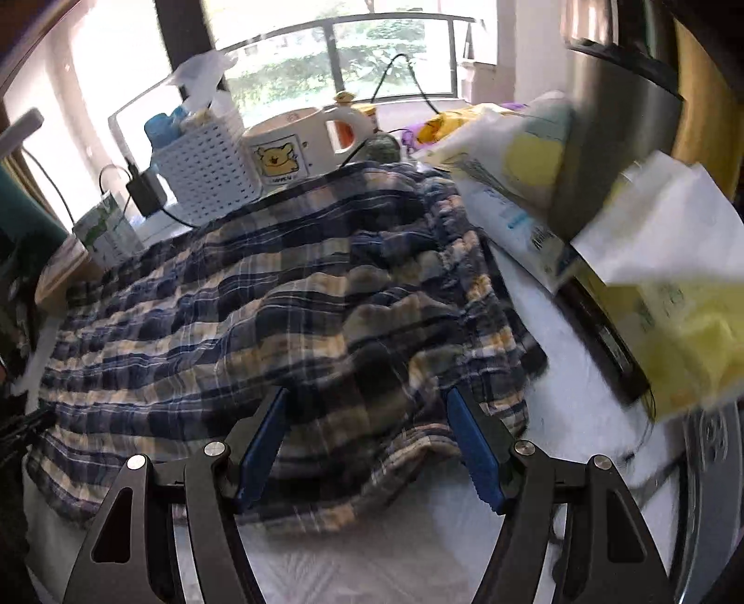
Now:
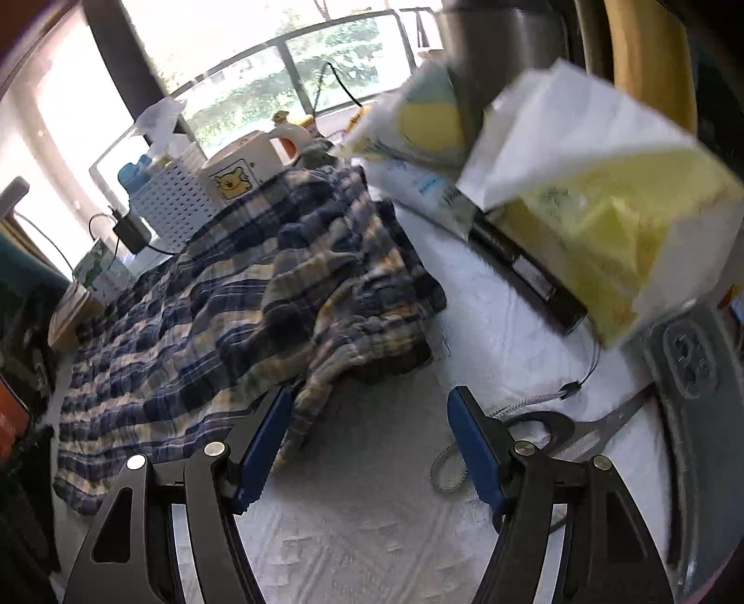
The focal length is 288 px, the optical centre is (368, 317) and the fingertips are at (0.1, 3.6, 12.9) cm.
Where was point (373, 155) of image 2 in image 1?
[458, 171]
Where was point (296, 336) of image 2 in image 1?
[385, 382]
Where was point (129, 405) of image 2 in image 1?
[127, 408]
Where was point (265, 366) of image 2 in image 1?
[348, 417]
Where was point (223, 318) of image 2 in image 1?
[286, 342]
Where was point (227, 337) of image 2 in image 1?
[293, 370]
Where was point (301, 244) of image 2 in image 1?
[380, 264]
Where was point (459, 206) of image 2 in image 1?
[546, 253]
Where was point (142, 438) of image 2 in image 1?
[143, 454]
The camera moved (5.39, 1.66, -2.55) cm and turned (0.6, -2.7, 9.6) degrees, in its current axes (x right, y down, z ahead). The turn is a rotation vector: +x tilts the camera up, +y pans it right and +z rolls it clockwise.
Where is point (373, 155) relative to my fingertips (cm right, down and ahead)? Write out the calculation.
In image 1: (458, 171)
Lens distortion: too large to triangulate
Depth ≈ 20.5 cm
Right of the camera ≈ 0.3 cm
Down from the camera ≈ -13.1 cm
Offset = (right, down, depth) - fingertips = (0.3, -13.1, 20.5) - (0.1, 3.6, 12.9) = (0.2, -16.7, 7.6) cm
Between the fingers? no
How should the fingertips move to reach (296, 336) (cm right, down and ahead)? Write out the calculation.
In image 1: (385, 382)
Lens distortion: small
Without the rotation = (385, 382) rotated by (-0.6, 2.7, -9.6) degrees = (410, 381)
Disparity in x = 410 - 296 = 114 px
Pixels from centre = 410 - 368 = 42 px
Depth = (focal length · move right - pixels from centre · move ahead) / disparity = (288 · 5.39 - 42 · (-2.55)) / 114 = (1552.32 - (-107.1)) / 114 = 1659.42 / 114 = 14.6 cm
Right of the camera ≈ -3.8 cm
Down from the camera ≈ 0.9 cm
Offset = (right, down, depth) - fingertips = (-3.8, 0.9, 14.6) - (0.1, 3.6, 12.9) = (-3.9, -2.7, 1.7) cm
Between the fingers? no
